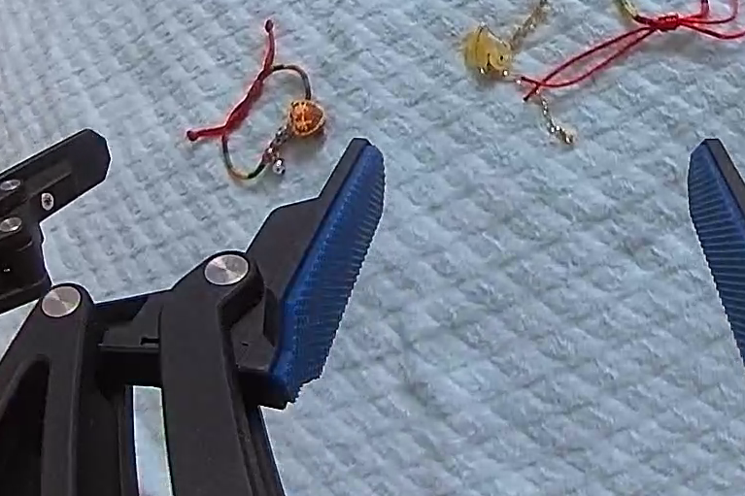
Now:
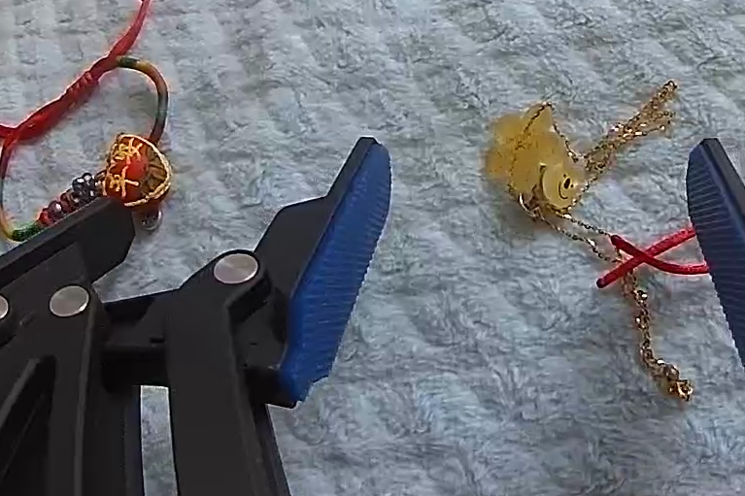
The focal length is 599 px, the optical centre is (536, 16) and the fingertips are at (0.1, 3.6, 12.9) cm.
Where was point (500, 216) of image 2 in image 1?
[477, 81]
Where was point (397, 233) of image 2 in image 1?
[435, 100]
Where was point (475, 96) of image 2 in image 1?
[453, 29]
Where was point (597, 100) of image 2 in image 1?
[510, 14]
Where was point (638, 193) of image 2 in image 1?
[536, 54]
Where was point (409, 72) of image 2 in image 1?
[420, 25]
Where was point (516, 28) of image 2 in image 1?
out of view
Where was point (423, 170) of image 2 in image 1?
[438, 69]
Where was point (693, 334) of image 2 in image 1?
[571, 113]
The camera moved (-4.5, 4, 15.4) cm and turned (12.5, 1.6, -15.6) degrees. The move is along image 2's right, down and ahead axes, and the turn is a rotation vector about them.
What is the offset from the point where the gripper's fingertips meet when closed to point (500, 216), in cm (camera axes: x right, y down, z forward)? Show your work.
In image 1: (477, 81)
Lens distortion: small
With the camera's turn undone = (477, 81) rotated by (-12.5, -1.6, 15.6) degrees = (423, 195)
Parallax in x = 423 − 500 = -77 px
Pixels from centre = 423 − 536 = -113 px
Depth = (focal length × move right − pixels from centre × move ahead) / parallax = (599 × (-4.5) − (-113) × 15.4) / (-77) = (-2695.5 − (-1740.2)) / (-77) = -955.3 / (-77) = 12.4 cm
Right of the camera = (x − centre x) × depth / focal length = (500 − 536) × 12.4 / 599 = -0.7 cm
Down from the camera = (y − centre y) × depth / focal length = (216 − 16) × 12.4 / 599 = 4.1 cm
From the fingertips = (right, down, depth) − fingertips = (-0.7, 4.1, 12.4) − (0.1, 3.6, 12.9) = (-0.8, 0.5, -0.5) cm
Between the fingers? yes
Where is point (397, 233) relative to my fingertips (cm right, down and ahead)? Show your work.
In image 1: (435, 100)
Lens distortion: too large to triangulate
Depth ≈ 12.4 cm
Right of the camera ≈ -3.1 cm
Down from the camera ≈ 4.8 cm
From the fingertips = (right, down, depth) − fingertips = (-3.1, 4.8, 12.4) − (0.1, 3.6, 12.9) = (-3.2, 1.2, -0.5) cm
Between the fingers? maybe
